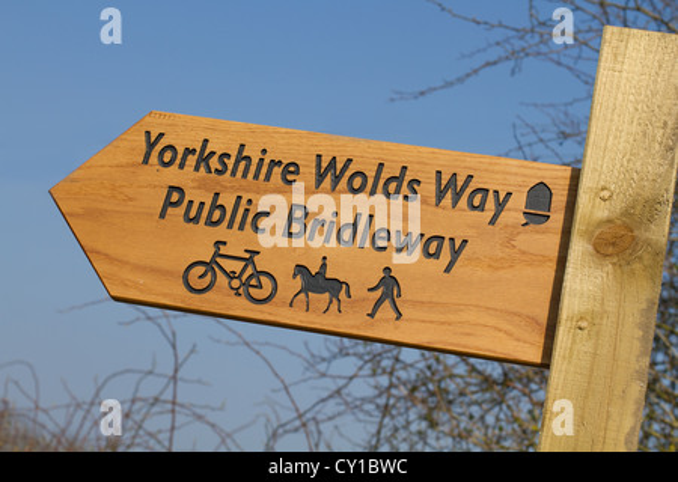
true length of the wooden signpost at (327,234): 0.5 metres.
